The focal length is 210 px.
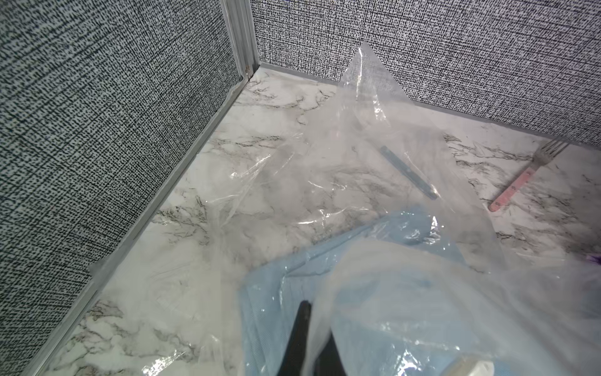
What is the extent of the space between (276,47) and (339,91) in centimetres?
17.4

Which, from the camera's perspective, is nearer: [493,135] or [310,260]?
[310,260]

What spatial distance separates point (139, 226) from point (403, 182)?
390mm

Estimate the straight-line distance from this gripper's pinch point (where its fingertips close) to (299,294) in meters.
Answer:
0.15

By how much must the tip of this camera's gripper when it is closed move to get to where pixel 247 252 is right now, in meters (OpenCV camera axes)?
(-0.076, 0.024, 0.177)

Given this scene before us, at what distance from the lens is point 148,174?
33.8cm

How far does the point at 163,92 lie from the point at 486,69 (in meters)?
0.55

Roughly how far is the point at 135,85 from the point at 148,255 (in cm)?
21.5

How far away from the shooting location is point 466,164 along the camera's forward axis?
13.98 inches

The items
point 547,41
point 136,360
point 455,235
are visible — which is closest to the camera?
point 136,360

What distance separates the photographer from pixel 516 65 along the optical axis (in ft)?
1.19

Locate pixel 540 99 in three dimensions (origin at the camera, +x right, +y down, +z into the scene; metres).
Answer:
(0.430, -0.160, 0.384)

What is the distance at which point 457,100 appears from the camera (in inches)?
16.83

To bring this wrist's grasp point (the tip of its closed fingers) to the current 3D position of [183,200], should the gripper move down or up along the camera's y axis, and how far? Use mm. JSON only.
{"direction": "up", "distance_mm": 38}

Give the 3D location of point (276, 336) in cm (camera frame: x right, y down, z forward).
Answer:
(-3.2, 14.2, 21.9)

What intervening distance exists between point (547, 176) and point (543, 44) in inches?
7.83

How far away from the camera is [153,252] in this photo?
0.27m

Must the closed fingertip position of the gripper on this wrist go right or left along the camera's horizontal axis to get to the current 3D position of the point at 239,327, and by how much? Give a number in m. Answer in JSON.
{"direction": "left", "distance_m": 0.075}

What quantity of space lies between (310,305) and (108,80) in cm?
34.7

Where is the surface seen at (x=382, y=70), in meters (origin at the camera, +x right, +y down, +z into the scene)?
(0.155, -0.233, 0.430)

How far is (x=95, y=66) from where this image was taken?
0.802 ft

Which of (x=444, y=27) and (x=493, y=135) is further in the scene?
(x=493, y=135)

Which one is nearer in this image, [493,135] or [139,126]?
[139,126]

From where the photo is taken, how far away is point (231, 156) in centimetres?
34.0

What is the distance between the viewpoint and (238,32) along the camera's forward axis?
0.43 meters

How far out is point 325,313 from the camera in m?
0.21

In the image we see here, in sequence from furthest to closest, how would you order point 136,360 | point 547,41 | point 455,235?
point 547,41 → point 455,235 → point 136,360
